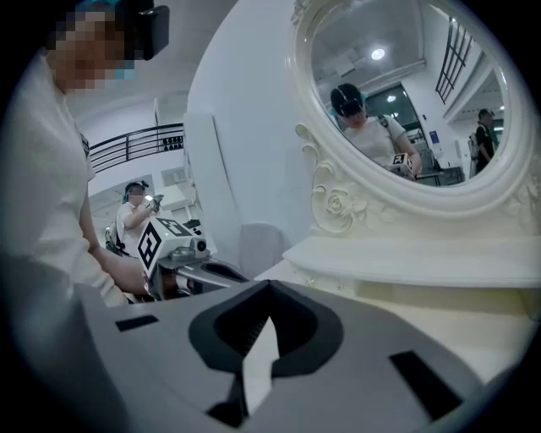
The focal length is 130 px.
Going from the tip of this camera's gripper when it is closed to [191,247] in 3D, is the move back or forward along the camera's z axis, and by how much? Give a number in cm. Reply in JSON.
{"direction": "forward", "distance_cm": 7.6}

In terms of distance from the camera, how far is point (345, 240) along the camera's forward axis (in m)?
0.293

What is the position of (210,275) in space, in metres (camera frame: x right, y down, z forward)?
(-0.078, 0.073, 0.142)

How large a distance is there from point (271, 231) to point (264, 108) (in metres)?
0.542

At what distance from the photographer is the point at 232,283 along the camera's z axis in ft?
0.454

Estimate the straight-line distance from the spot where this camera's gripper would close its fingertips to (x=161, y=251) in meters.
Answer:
0.136

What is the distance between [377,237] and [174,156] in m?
3.848

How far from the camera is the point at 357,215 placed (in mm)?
263

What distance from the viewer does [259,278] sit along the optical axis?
1.328ft

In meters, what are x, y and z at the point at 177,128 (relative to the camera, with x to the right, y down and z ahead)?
(-2.505, -2.341, 2.471)

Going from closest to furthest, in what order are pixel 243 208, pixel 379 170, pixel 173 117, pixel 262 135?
pixel 379 170 → pixel 262 135 → pixel 243 208 → pixel 173 117

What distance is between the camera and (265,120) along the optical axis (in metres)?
0.447

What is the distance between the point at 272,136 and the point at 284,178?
0.176 meters

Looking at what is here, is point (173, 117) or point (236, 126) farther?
point (173, 117)

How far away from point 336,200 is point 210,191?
0.857m

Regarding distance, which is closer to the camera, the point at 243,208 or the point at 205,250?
the point at 205,250

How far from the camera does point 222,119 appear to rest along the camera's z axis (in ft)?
2.491

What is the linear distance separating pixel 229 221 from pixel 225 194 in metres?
0.202

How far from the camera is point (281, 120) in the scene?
1.264 feet

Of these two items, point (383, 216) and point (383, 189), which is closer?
point (383, 189)

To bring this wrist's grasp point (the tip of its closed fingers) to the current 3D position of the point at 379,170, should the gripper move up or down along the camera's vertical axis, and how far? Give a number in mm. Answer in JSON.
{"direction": "up", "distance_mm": 141}

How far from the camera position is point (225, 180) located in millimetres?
931

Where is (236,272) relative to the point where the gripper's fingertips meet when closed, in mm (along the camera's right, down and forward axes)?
(-48, 32, 75)

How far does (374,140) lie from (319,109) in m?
0.146

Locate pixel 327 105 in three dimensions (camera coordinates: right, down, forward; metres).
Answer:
(0.136, -0.277, 0.240)

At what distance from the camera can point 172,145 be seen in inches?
101.01

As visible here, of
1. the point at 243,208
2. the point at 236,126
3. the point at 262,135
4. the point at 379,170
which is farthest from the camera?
the point at 243,208
